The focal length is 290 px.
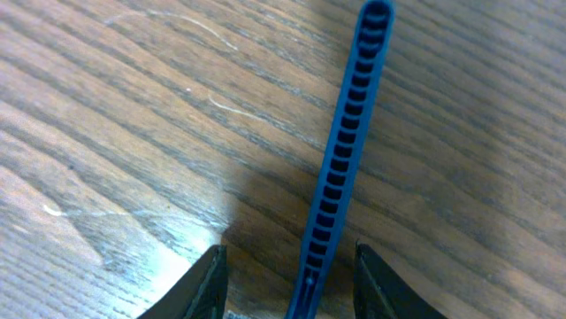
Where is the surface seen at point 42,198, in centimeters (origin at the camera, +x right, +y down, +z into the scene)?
(-8.6, 1.4, 10.0)

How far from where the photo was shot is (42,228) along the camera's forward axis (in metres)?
0.100

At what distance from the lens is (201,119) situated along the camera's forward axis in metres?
0.101

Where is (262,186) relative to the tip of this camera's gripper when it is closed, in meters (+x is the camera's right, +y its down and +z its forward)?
(-0.007, -0.025, 0.005)

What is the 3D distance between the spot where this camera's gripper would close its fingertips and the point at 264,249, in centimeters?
0.8

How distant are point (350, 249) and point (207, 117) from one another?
2.66 inches

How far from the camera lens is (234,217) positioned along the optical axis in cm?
9.9

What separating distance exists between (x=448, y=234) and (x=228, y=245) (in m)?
0.076

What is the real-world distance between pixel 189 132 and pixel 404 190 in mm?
78

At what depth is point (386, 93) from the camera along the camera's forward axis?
0.333ft

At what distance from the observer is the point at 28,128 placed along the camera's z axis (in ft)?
0.334

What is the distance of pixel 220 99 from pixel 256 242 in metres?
0.051

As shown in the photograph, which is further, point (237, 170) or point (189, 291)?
point (237, 170)

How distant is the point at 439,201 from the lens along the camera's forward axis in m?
0.099

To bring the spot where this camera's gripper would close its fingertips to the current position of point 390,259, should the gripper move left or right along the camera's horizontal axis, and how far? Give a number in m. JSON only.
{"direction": "right", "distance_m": 0.037}

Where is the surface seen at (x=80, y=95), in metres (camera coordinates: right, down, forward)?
(-0.074, -0.023, 0.102)

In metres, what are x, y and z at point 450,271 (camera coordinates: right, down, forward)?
(0.056, 0.038, 0.097)

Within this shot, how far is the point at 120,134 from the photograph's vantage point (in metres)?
0.101

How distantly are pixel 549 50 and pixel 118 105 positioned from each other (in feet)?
0.510

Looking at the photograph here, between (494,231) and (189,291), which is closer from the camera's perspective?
(189,291)

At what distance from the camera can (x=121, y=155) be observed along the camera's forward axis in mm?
101

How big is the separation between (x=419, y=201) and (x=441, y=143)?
0.072 ft

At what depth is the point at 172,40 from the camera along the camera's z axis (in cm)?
10.3
